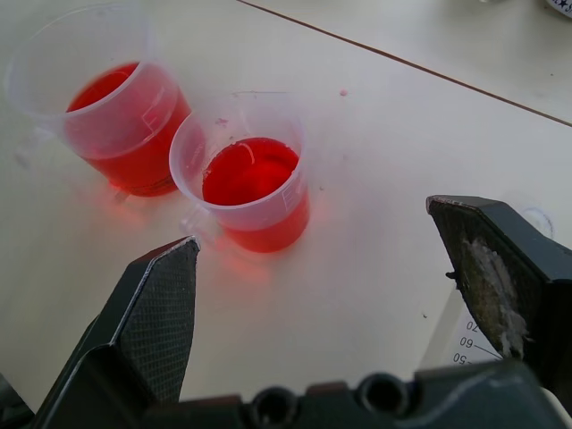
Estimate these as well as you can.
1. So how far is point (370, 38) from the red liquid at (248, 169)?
203 millimeters.
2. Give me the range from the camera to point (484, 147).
275 millimeters.
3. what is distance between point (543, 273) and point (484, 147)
253 millimeters.
